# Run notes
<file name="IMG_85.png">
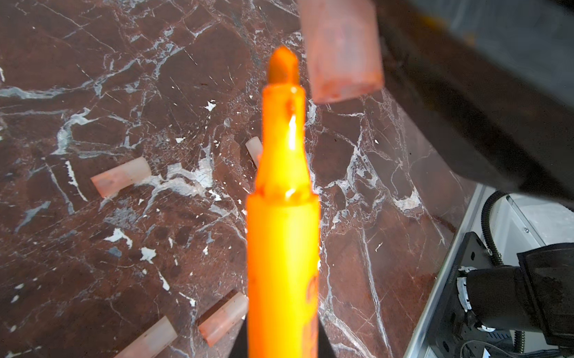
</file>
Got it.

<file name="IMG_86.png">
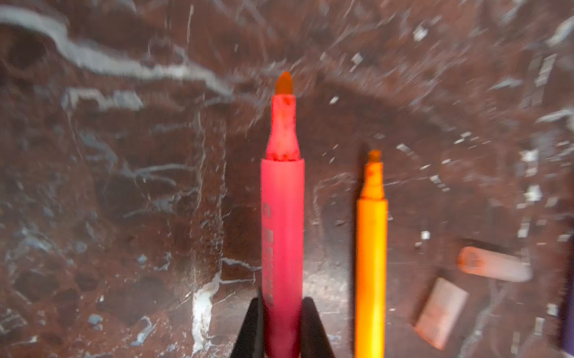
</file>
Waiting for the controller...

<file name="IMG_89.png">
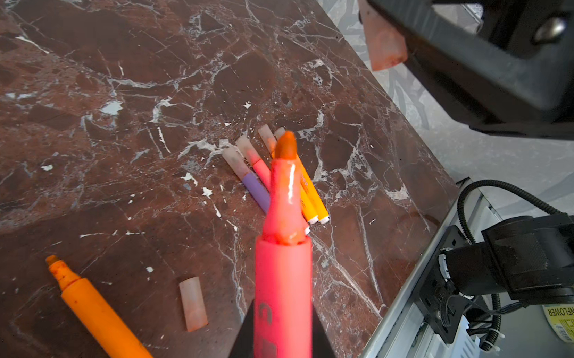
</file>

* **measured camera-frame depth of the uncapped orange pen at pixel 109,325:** 0.156 m
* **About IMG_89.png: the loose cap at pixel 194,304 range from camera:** 0.186 m
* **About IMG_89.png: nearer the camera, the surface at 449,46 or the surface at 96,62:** The surface at 449,46
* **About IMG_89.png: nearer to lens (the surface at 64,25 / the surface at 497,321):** The surface at 64,25
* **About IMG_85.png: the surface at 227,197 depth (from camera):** 0.214 m
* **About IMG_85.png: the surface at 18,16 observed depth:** 0.186 m
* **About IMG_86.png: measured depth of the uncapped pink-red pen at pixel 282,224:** 0.077 m
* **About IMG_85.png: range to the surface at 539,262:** 0.236 m
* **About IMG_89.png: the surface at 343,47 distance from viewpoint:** 0.578 m
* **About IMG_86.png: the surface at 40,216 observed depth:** 0.114 m
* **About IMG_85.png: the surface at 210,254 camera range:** 0.189 m
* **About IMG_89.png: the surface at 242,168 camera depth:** 0.264 m
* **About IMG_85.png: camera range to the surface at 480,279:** 0.285 m
